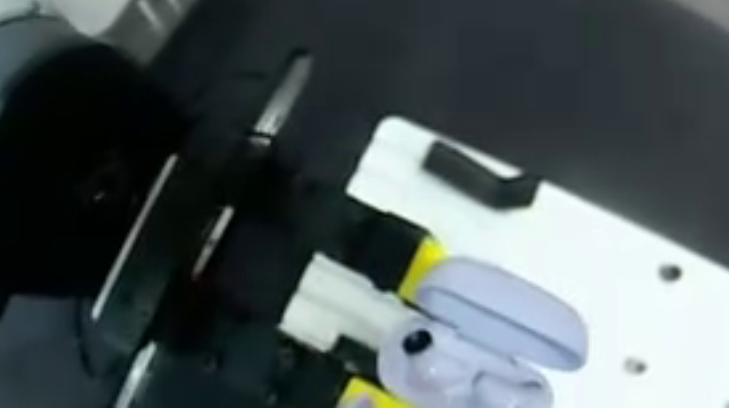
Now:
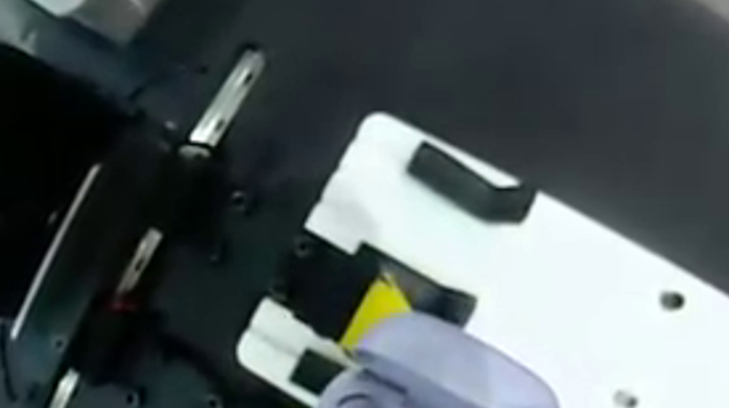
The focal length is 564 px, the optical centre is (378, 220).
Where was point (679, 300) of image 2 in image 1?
[677, 273]
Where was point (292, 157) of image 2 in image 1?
[313, 162]
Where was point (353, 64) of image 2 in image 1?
[365, 74]
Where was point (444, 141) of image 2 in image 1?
[453, 140]
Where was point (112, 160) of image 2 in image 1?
[186, 150]
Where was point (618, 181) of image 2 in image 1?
[613, 167]
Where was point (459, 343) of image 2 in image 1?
moved
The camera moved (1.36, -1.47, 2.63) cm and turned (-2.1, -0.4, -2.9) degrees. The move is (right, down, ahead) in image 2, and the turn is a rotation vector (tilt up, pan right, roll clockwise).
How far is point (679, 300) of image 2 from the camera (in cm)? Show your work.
In image 1: (677, 273)
Lens distortion: too large to triangulate
Estimated depth ≈ 27.4 cm
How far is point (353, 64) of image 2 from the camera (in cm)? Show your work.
In image 1: (365, 74)
Lens distortion: small
Without the rotation = (365, 74) rotated by (2.1, 0.4, 2.9) degrees = (377, 51)
Shift in x = 377 − 353 = 24 px
Pixels from centre = 377 − 378 = -1 px
Depth = (focal length × move right − pixels from centre × move ahead) ÷ shift = (564 × 1.36 − (-1) × 2.63) ÷ 24 = (767.04 − (-2.63)) ÷ 24 = 769.67 ÷ 24 = 32.1 cm
